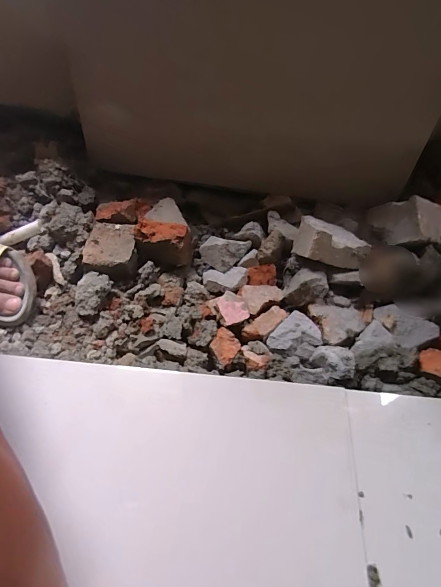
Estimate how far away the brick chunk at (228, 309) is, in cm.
51.8
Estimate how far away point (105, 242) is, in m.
0.544
